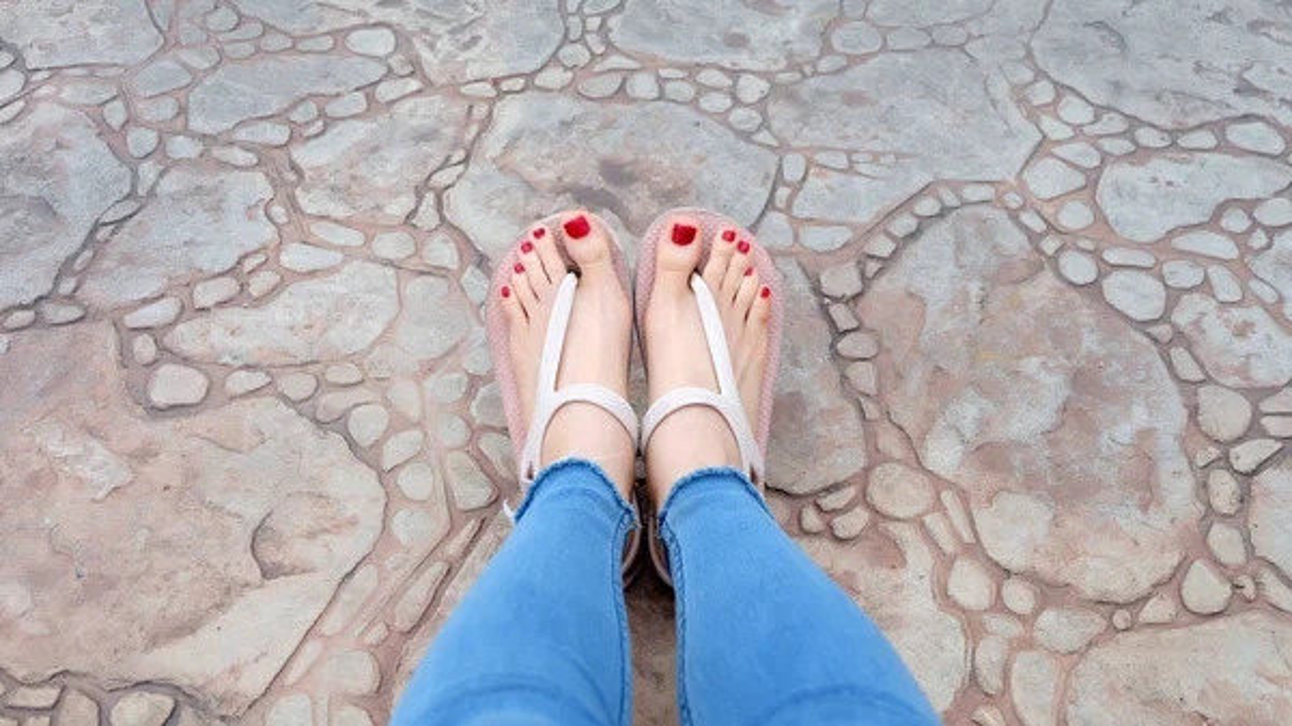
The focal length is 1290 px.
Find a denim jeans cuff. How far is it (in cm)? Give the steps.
Pixel: (571, 468)
Edges: (535, 481), (636, 509)
Size in pixels = √((636 − 535)² + (509 − 481)²) = 105 px
True size ≈ 6.1 cm
Distance = focal length × true size ÷ size in pixels = 1290 × 6.1 ÷ 105 = 74.9 cm
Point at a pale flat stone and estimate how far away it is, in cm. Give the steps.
Pixel: (1032, 406)
Edges: (911, 242), (1157, 578)
Size in pixels = √((1157 − 911)² + (578 − 242)²) = 416 px
True size ≈ 28.3 cm
Distance = focal length × true size ÷ size in pixels = 1290 × 28.3 ÷ 416 = 87.8 cm
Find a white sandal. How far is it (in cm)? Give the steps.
Pixel: (715, 352)
Edges: (668, 580), (707, 210)
Size in pixels = √((707 − 668)² + (580 − 210)²) = 372 px
True size ≈ 23.5 cm
Distance = focal length × true size ÷ size in pixels = 1290 × 23.5 ÷ 372 = 81.5 cm
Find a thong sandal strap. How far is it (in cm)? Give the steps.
Pixel: (709, 397)
Edges: (692, 276), (750, 479)
Size in pixels = √((750 − 692)² + (479 − 276)²) = 211 px
True size ≈ 13.3 cm
Distance = focal length × true size ÷ size in pixels = 1290 × 13.3 ÷ 211 = 81.3 cm
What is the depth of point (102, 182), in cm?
100.8
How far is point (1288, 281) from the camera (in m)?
0.935
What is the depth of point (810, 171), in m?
1.012
